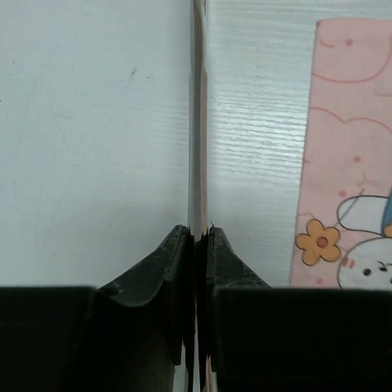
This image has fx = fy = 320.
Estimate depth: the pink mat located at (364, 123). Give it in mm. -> 176 mm
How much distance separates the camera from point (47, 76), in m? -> 0.196 m
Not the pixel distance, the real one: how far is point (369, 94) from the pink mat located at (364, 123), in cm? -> 1.6 cm
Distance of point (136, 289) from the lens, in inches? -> 3.1 in
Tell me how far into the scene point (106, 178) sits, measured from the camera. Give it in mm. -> 194 mm
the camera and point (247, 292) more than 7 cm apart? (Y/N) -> N
